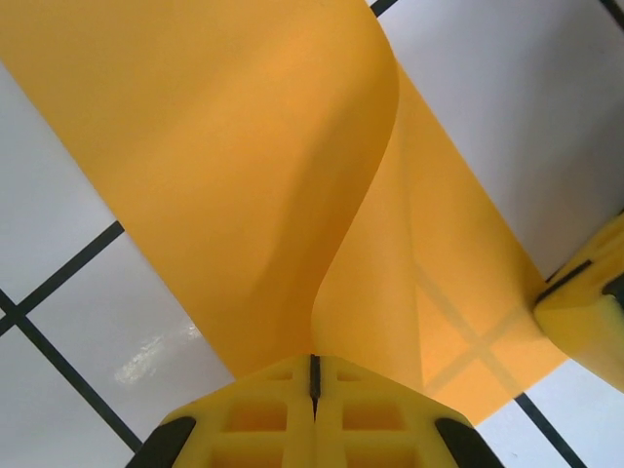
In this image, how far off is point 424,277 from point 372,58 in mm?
69

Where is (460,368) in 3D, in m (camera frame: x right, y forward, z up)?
(0.048, 0.121, -0.042)

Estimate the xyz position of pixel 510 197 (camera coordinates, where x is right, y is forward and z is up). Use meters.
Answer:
(0.063, 0.120, 0.012)

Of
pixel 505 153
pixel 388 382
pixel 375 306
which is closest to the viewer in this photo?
pixel 388 382

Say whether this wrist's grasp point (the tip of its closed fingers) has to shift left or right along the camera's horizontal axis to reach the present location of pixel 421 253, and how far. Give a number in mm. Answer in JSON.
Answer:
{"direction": "right", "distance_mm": 33}

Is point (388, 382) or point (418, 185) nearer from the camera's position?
point (388, 382)

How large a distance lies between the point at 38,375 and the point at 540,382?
156mm

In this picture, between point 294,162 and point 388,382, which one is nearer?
point 388,382

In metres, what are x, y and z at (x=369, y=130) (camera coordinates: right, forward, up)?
(0.018, 0.117, 0.032)

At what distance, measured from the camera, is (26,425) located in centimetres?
11.6

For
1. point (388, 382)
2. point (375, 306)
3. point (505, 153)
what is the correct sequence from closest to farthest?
1. point (388, 382)
2. point (375, 306)
3. point (505, 153)

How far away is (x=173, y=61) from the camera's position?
11.3 centimetres

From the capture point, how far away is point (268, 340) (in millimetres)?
118

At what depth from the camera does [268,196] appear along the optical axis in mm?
116

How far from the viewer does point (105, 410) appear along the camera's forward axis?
0.117 metres

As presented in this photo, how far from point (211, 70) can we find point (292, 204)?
0.152 feet

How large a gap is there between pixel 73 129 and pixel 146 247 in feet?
0.134

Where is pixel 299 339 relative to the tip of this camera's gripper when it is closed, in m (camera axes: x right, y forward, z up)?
(-0.005, 0.025, 0.002)

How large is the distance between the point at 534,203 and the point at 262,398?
0.102 metres

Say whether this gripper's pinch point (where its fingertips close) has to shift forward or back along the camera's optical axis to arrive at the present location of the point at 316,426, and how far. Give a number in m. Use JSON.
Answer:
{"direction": "back", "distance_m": 0.034}

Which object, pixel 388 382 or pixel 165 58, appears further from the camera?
pixel 165 58

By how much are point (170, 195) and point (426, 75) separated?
86 mm

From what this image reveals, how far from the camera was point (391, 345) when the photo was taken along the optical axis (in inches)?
4.03

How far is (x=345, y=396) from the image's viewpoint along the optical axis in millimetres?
70

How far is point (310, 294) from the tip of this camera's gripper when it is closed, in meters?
0.029

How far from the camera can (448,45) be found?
117 mm

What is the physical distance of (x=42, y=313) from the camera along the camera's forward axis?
11.5 cm
